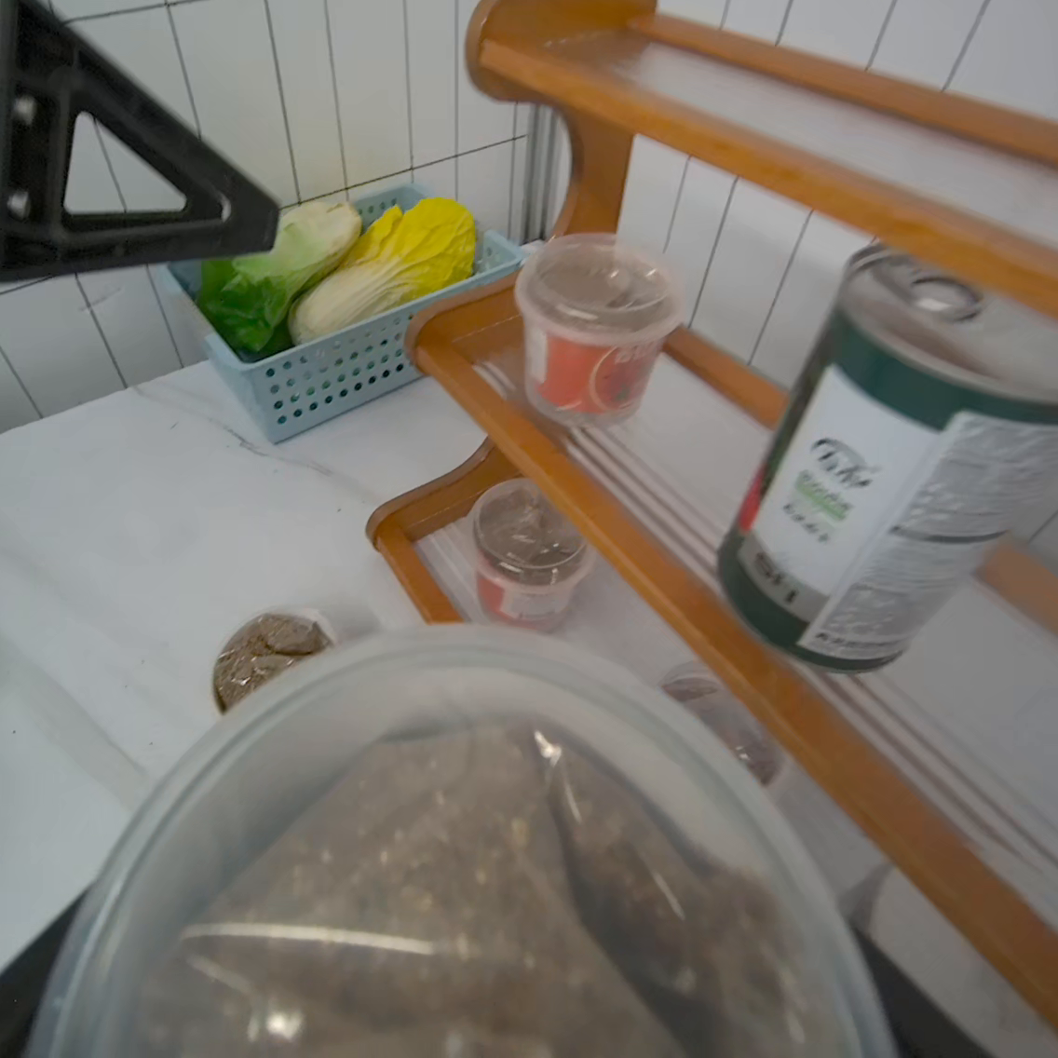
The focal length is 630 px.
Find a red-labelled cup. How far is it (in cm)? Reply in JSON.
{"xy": [598, 299], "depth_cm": 29.7}
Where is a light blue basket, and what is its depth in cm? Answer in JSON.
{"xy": [305, 385], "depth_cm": 53.8}
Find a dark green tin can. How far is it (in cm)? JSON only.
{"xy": [952, 400], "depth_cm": 15.9}
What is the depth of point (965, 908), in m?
0.18
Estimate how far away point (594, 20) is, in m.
0.30
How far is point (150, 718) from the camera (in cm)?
39.7
